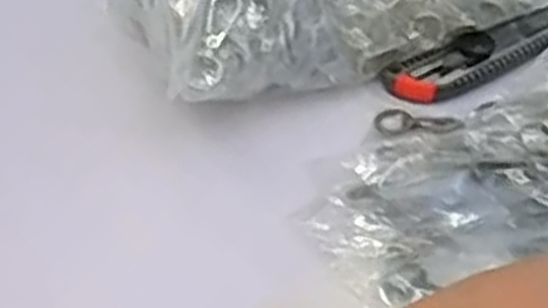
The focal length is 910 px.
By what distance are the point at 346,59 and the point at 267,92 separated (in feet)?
0.168

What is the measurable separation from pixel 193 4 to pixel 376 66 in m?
0.118

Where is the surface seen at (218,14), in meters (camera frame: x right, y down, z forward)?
(-0.029, -0.075, 0.497)

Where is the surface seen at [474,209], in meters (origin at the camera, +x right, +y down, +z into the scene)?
(0.102, 0.028, 0.455)

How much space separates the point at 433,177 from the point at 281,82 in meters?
0.106

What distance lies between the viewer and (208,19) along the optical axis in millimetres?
495

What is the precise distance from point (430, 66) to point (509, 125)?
7.0cm

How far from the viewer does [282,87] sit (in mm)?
524

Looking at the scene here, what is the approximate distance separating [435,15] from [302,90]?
91 millimetres

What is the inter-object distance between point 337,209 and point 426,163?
0.058m

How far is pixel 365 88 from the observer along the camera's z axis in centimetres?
54.5

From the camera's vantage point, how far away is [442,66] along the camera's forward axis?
0.543m

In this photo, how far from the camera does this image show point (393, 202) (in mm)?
465

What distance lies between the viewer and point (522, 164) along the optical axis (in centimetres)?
48.0

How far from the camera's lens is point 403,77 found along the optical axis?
0.534 meters

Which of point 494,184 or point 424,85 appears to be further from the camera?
point 424,85

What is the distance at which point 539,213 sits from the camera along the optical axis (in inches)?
17.92

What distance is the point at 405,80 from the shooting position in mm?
534

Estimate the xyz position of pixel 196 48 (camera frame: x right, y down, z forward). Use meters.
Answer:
(-0.040, -0.056, 0.488)
